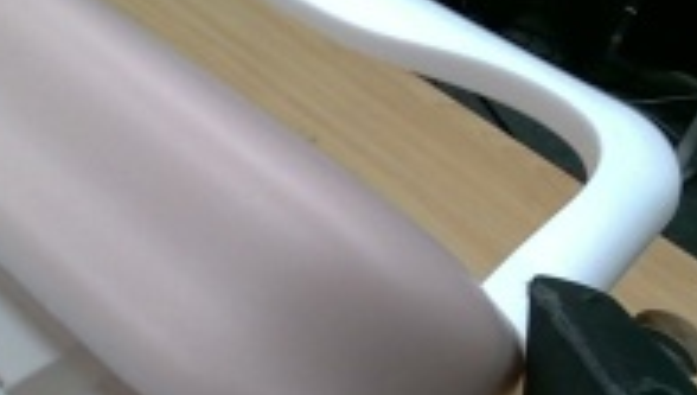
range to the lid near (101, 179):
8.8 centimetres
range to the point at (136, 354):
8.1 centimetres
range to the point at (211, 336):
7.8 centimetres
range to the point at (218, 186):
8.3 centimetres
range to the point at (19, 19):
9.8 centimetres
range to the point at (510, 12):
203.6 centimetres
